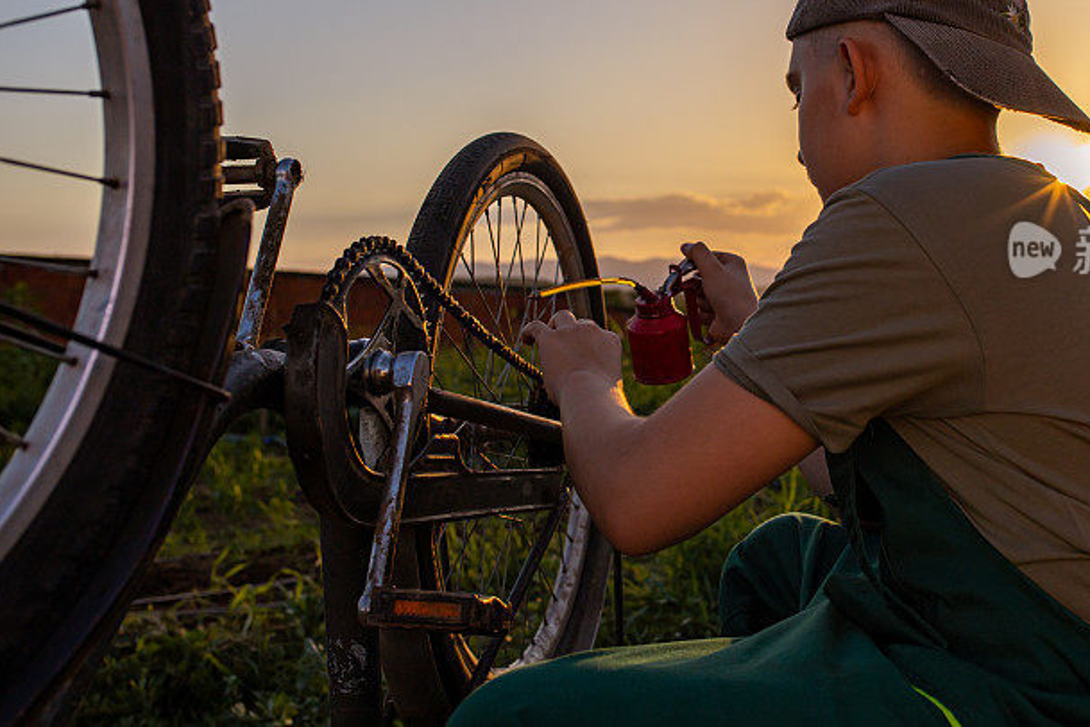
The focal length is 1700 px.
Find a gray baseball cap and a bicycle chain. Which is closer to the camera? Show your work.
Gray baseball cap: at (942, 6), depth ≈ 145.0 cm
Bicycle chain: at (425, 290), depth ≈ 161.6 cm
Depths: 145.0 < 161.6
Closer to the camera: gray baseball cap
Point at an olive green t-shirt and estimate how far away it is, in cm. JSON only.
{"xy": [1064, 423], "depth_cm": 127.2}
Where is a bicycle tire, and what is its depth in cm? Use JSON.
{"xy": [441, 246], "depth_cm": 176.9}
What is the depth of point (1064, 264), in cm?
129.5
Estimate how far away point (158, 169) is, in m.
1.244
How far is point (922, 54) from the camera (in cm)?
143.0
